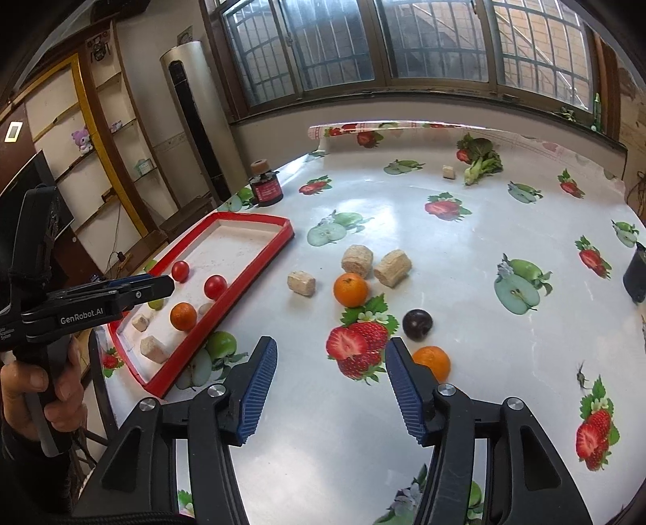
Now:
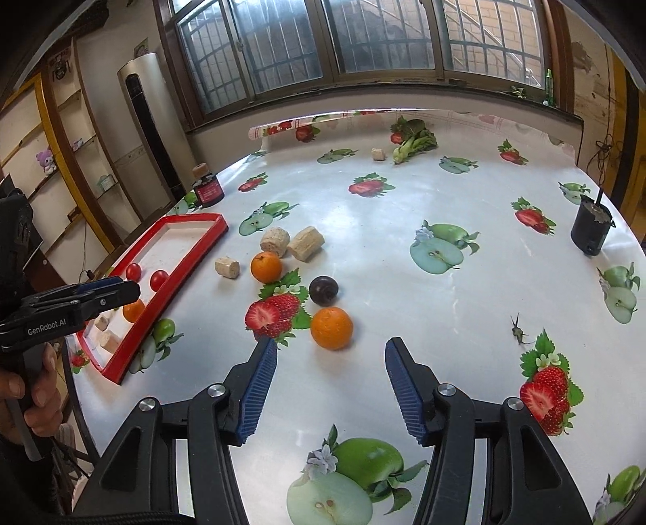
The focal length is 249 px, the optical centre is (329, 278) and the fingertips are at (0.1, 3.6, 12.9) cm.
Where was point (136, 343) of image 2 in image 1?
[187, 356]
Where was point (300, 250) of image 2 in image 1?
[389, 276]
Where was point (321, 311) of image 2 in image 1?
[422, 350]
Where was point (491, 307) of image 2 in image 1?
[562, 352]
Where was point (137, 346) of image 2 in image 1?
[188, 359]
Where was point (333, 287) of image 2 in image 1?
[429, 322]
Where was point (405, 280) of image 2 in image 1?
[491, 318]
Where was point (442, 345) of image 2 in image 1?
[522, 386]
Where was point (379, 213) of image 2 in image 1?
[460, 240]
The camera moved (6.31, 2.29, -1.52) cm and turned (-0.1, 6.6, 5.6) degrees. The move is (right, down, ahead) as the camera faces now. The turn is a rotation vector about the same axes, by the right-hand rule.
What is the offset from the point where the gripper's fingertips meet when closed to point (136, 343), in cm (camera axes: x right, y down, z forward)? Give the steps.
Same point in image 1: (187, 356)
Lens distortion: too large to triangulate
Depth by eye ~ 22.9 cm
Right of the camera ~ -23.6 cm
Down from the camera ~ 8.0 cm
From the fingertips = (right, down, depth) - fingertips = (-23.6, 8.0, 22.9) - (0.1, 3.6, 12.9) = (-23.7, 4.4, 10.0) cm
Between the fingers? no
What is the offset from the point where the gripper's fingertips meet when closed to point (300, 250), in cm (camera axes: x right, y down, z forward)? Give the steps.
Same point in image 1: (389, 276)
Lens distortion: small
With the camera's turn undone = (389, 276) rotated by (0.1, -6.6, -5.6) degrees = (359, 271)
Disparity in x = 359 - 300 = 59 px
Pixels from centre = 359 - 329 = 30 px
Depth = (focal length * move right - pixels from centre * move ahead) / disparity = (249 * 6.31 - 30 * (-1.52)) / 59 = (1571.19 - (-45.6)) / 59 = 1616.79 / 59 = 27.4 cm
Right of the camera = (x - centre x) * depth / focal length = (300 - 329) * 27.4 / 249 = -3.2 cm
Down from the camera = (y - centre y) * depth / focal length = (250 - 278) * 27.4 / 249 = -3.1 cm
From the fingertips = (right, down, depth) - fingertips = (-3.2, -3.1, 27.4) - (0.1, 3.6, 12.9) = (-3.3, -6.7, 14.5) cm
Between the fingers? no
